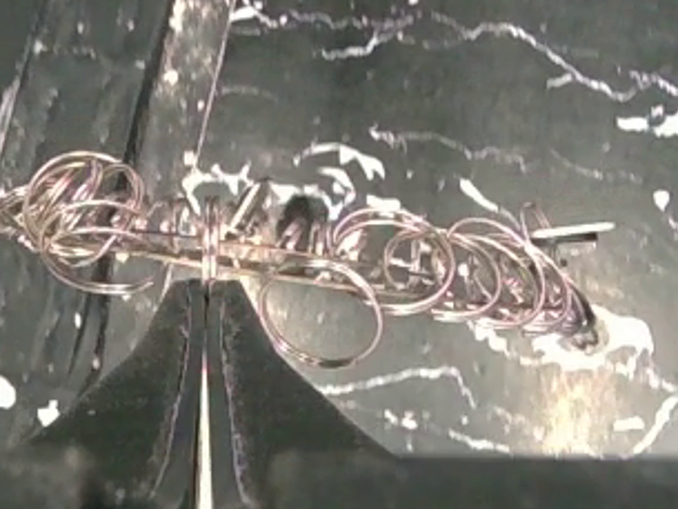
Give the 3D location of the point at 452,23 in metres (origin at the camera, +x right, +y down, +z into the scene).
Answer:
(0.049, -0.102, 0.387)

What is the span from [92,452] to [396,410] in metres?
0.31

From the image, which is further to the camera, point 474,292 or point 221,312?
point 474,292

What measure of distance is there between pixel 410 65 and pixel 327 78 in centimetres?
3.7

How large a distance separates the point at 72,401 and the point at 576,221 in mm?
237

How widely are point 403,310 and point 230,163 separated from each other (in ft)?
0.33

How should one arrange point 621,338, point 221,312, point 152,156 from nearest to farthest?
point 221,312 → point 621,338 → point 152,156

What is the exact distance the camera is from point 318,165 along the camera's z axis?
0.39m

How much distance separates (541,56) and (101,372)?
9.50 inches

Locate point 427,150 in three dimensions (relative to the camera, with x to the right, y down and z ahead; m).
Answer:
(0.038, -0.046, 0.384)

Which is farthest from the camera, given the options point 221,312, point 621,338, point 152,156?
point 152,156

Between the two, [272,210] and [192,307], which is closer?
[192,307]

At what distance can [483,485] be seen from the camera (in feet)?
0.11

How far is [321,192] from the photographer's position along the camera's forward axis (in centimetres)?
38.8

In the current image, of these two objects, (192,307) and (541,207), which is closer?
(192,307)

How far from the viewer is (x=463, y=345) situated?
1.238 feet

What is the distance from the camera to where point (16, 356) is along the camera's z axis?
40.1 centimetres

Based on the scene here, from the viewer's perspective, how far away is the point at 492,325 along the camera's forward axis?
374mm

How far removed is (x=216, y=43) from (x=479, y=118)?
0.408ft

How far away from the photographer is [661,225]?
37.2 centimetres

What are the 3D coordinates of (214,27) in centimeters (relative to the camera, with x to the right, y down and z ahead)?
(-5.8, -10.7, 40.1)

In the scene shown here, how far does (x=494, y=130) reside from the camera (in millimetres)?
382

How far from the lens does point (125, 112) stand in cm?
40.5
